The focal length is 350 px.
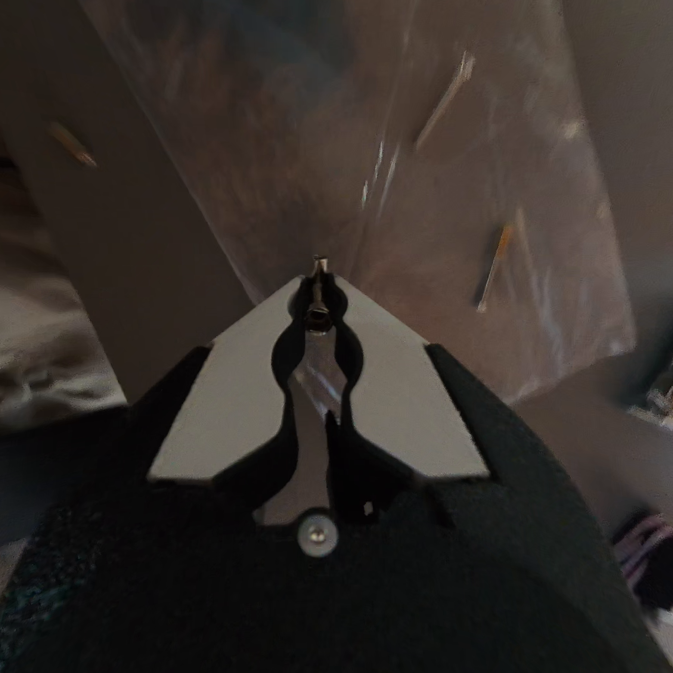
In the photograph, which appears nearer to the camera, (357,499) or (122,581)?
(122,581)

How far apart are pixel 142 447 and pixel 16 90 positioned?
16.7 cm

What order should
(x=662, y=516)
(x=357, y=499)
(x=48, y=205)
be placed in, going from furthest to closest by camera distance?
(x=662, y=516)
(x=357, y=499)
(x=48, y=205)

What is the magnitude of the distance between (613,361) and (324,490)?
18.0 centimetres

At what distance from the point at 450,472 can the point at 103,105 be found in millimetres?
185

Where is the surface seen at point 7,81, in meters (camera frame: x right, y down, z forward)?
(-0.135, -0.105, 0.129)

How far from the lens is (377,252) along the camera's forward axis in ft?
0.556

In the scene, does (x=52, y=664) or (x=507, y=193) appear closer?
(x=52, y=664)

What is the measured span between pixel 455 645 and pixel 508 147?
0.182 metres

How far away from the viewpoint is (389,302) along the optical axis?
0.178m

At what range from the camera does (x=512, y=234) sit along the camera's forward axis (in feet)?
0.569

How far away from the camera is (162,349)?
0.570ft

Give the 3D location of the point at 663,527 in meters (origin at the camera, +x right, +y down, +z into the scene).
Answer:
(0.200, 0.116, 0.232)

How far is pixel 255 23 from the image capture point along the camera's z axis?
0.431 feet

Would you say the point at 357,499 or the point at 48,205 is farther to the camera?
the point at 357,499

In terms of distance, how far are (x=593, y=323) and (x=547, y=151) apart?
3.72 inches

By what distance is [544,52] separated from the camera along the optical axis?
0.147 metres

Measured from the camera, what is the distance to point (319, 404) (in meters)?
0.193

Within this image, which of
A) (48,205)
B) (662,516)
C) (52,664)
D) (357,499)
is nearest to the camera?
(52,664)

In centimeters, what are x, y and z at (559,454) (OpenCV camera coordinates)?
(13.3, 6.9, 22.0)

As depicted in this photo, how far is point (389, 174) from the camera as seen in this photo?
158 millimetres

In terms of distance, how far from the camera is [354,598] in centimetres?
4.8

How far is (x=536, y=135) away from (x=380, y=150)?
73mm
